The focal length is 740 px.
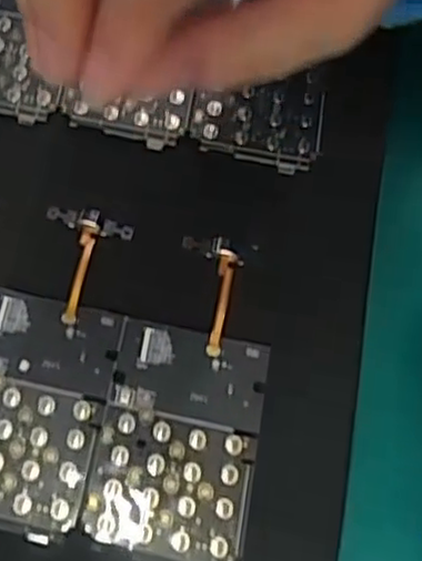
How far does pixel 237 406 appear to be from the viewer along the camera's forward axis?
28.3 centimetres

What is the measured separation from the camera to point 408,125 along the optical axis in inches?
12.59

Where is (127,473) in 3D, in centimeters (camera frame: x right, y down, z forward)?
(-3.1, 6.7, 27.3)

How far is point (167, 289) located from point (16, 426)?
0.246 feet

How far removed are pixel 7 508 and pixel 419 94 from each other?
229 millimetres

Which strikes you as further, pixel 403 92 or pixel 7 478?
pixel 403 92

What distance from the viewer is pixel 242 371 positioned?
288mm

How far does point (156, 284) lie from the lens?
0.291 meters

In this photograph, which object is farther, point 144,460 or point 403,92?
point 403,92

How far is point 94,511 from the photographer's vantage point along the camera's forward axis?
269mm

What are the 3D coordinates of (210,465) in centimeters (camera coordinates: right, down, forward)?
(-0.1, 6.4, 27.8)

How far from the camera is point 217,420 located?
281 mm

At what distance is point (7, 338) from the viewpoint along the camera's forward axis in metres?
0.278

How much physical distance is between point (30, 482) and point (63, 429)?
0.021m

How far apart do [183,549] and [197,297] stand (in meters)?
0.087

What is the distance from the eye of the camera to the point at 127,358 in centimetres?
28.2

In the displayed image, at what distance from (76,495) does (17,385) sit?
43 mm

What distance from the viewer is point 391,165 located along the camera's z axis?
0.323m

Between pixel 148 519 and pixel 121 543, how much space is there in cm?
1.2

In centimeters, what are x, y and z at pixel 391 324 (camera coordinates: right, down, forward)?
(7.3, 1.6, 31.8)
